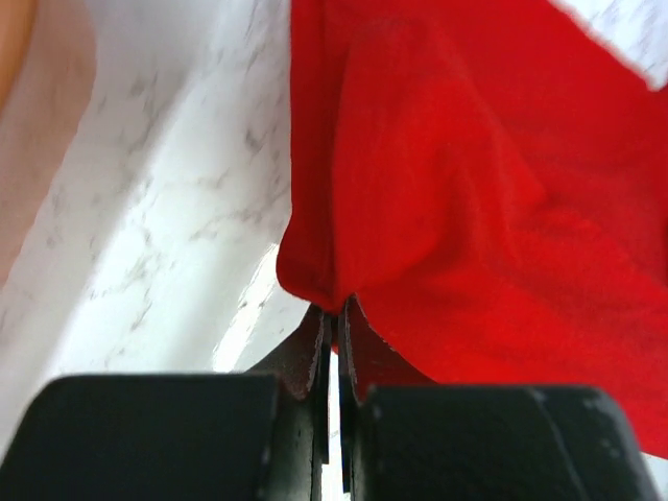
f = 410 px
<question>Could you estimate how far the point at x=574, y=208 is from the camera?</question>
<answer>The point at x=574, y=208 sits about 31.3 cm away.</answer>
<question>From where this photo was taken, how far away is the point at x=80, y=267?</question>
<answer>Close to 24.3 cm.</answer>
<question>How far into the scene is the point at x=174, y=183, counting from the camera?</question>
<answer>The camera is 25.1 cm from the point at x=174, y=183.</answer>
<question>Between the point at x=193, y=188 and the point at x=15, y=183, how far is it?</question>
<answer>The distance is about 9.3 cm.</answer>
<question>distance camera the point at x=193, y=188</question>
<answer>Roughly 25.6 cm from the viewpoint.</answer>
